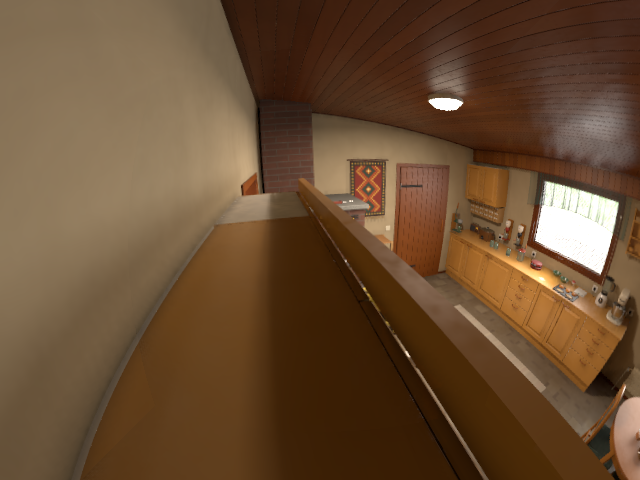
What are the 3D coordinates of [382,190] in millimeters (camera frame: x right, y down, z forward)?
(962, -762, 3627)

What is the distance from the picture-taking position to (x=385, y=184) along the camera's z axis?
3602 millimetres

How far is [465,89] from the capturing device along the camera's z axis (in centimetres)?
126.1

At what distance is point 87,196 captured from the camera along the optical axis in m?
0.171

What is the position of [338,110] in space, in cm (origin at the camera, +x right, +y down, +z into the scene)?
(23.7, -165.8, 282.3)

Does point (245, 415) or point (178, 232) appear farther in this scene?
point (178, 232)

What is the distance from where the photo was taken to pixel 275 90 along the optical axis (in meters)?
2.060

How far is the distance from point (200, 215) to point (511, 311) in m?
3.907

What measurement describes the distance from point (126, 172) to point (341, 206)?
8.395 ft

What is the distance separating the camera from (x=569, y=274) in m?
2.082

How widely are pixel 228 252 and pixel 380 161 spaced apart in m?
3.393

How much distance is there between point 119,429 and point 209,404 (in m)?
0.096

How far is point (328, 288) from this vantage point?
0.350 meters

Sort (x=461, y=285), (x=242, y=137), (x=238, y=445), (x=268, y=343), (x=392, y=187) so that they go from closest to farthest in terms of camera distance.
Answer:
(x=238, y=445) → (x=268, y=343) → (x=242, y=137) → (x=392, y=187) → (x=461, y=285)

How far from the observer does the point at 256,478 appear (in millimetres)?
106

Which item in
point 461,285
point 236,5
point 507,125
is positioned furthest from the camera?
point 461,285

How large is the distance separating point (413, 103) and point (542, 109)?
3.972 ft

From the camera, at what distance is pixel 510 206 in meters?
3.175

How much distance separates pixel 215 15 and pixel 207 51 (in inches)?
8.61

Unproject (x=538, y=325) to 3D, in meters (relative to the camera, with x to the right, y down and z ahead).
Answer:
(2.881, 1.127, 2.165)

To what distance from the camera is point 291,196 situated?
1090mm

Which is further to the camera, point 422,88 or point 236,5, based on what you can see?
point 422,88

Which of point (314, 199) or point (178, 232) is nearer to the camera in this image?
point (178, 232)
